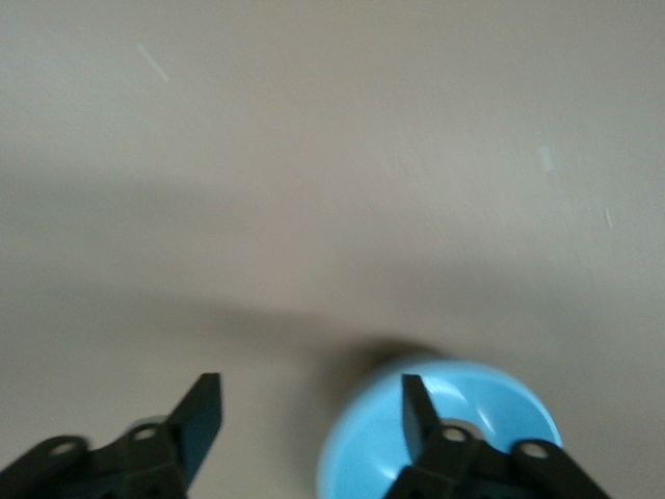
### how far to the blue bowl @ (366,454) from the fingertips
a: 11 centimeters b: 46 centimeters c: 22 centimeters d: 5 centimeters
a: 11 centimeters

